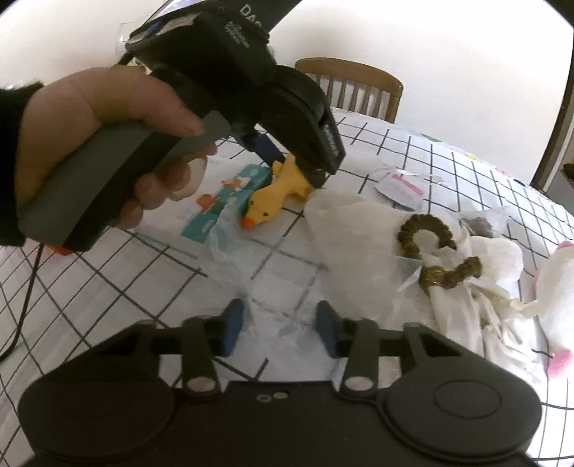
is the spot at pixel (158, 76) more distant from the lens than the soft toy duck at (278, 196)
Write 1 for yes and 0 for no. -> 0
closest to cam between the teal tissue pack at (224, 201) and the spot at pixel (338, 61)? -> The teal tissue pack at (224, 201).
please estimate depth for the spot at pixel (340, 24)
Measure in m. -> Approx. 0.773m.
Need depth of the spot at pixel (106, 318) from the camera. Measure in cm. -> Approx. 15.8cm.
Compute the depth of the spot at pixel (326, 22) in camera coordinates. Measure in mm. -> Approx. 786mm.
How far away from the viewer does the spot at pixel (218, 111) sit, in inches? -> Approx. 5.1in.
